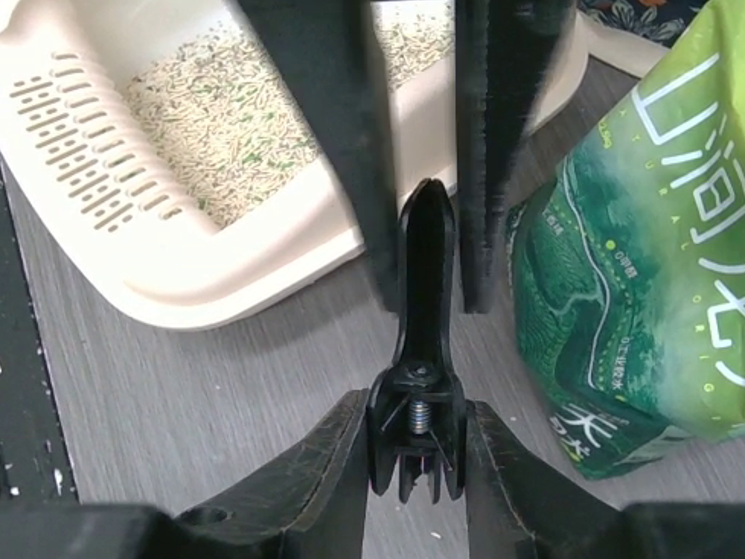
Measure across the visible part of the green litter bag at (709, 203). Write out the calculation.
Real size ≈ 18.6 cm
Opposite edges: (709, 5), (709, 437)
Size in the image = 437 − 5 = 432 px
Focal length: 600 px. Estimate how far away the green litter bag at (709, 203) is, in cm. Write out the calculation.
Depth = focal length × real size ÷ size in the image = 600 × 18.6 ÷ 432 = 25.8 cm
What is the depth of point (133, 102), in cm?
45.8
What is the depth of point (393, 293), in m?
0.150
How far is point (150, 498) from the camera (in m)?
0.394
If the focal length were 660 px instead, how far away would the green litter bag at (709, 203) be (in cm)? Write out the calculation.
Depth = focal length × real size ÷ size in the image = 660 × 18.6 ÷ 432 = 28.4 cm
